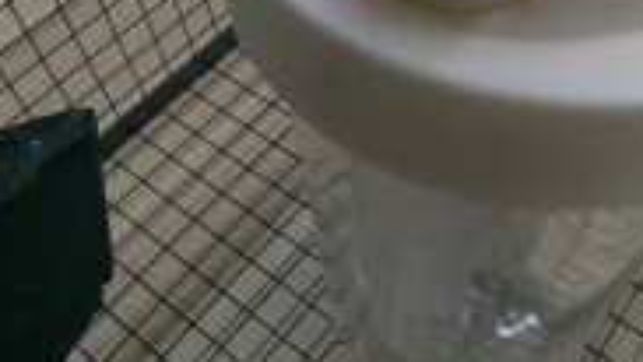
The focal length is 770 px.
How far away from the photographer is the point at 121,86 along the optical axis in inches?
12.06

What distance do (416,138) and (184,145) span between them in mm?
218

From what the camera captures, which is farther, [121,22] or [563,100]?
[121,22]

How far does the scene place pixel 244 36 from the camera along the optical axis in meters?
0.090

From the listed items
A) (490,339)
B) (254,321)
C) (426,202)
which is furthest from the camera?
(254,321)

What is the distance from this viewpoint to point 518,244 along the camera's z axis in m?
0.096

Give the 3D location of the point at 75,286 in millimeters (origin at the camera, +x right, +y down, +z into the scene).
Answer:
(-26, 11, 85)

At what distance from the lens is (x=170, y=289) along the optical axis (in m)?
0.259

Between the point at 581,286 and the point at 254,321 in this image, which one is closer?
the point at 581,286

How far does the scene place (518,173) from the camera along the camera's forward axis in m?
0.077

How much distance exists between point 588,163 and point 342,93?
2.6 cm

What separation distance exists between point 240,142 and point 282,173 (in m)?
0.022

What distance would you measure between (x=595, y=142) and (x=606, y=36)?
0.010 meters

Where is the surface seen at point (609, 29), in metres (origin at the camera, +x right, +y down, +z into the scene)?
(0.027, -0.014, 0.068)

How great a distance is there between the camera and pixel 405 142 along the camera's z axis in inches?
3.12

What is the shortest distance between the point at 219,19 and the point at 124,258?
0.357 ft

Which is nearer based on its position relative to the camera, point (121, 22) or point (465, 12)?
point (465, 12)

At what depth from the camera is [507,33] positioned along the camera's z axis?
68mm

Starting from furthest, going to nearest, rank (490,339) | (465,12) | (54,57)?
(54,57), (490,339), (465,12)

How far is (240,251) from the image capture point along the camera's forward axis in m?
0.263

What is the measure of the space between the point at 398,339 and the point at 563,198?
0.254 ft

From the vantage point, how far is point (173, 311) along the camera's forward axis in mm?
255

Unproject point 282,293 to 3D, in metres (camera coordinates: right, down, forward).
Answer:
(-0.012, 0.035, 0.254)
